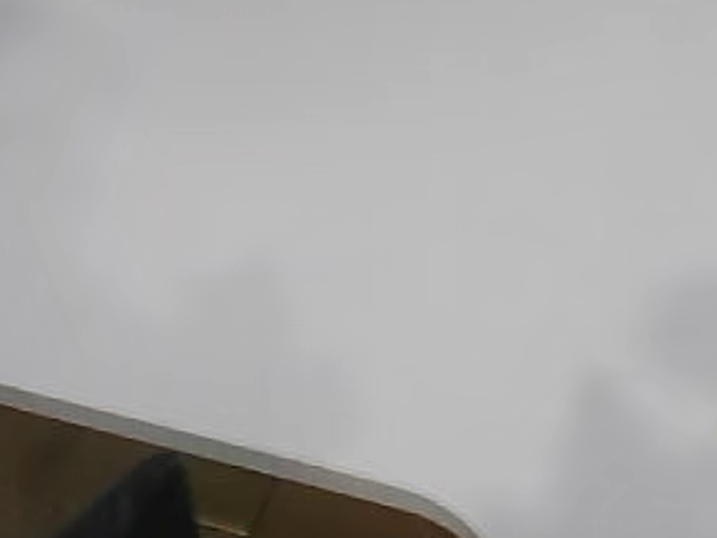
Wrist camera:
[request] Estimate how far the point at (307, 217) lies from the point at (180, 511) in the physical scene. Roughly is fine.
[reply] around 330 mm
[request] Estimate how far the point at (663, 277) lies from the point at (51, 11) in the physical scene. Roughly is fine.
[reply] around 277 mm
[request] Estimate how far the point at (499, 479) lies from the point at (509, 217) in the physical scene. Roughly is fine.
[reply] around 101 mm
